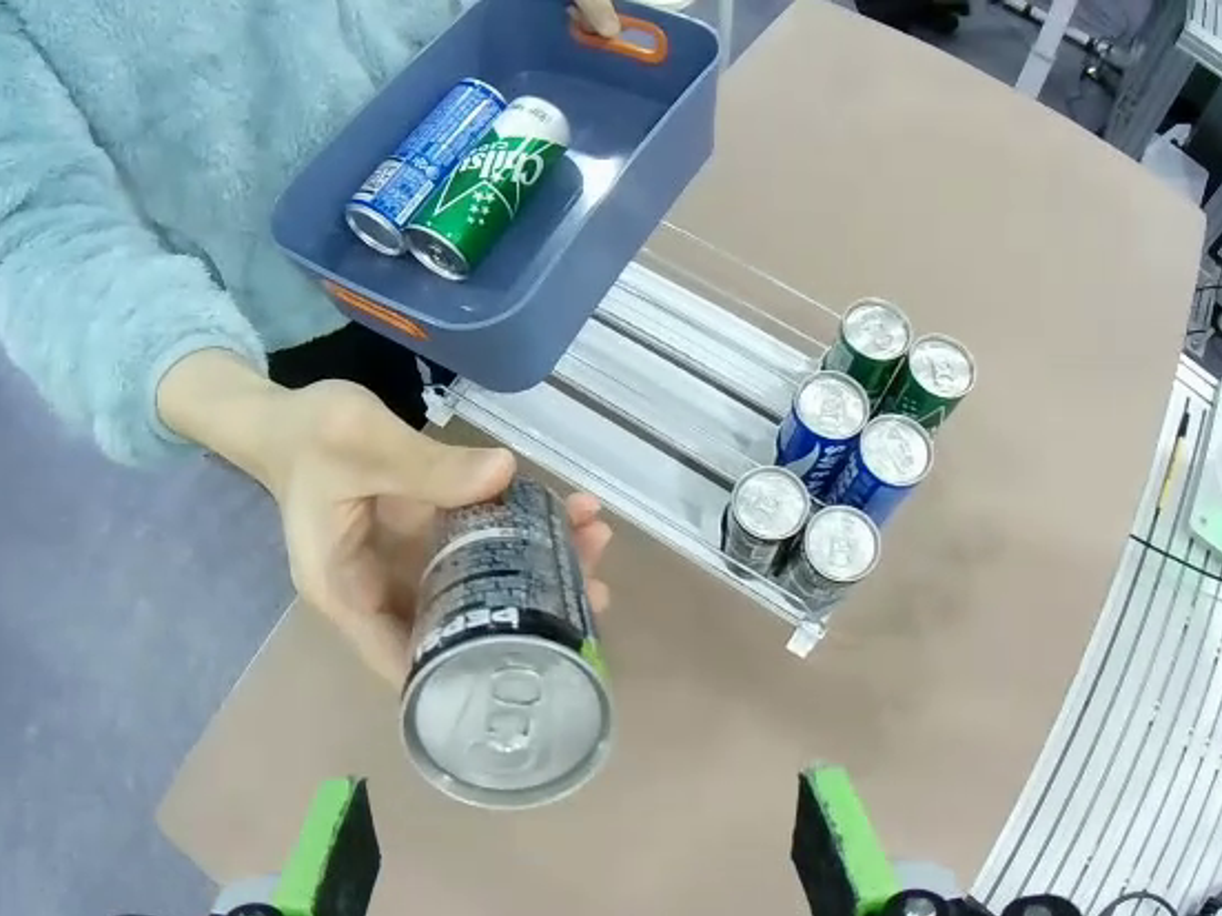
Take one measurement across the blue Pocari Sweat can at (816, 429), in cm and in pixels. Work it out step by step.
Physical size ~ 5.0 cm
Edges: (787, 415), (853, 447)
Size in pixels = sqrt((853 - 787)**2 + (447 - 415)**2) = 73 px
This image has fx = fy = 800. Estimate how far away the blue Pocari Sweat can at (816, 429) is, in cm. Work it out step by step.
Depth = focal length * physical size / size in pixels = 800 * 5.0 / 73 = 54.8 cm
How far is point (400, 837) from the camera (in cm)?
58.7
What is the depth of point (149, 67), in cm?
40.0
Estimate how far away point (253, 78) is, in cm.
44.6
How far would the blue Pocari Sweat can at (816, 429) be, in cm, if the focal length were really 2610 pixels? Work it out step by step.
Depth = focal length * physical size / size in pixels = 2610 * 5.0 / 73 = 178.8 cm
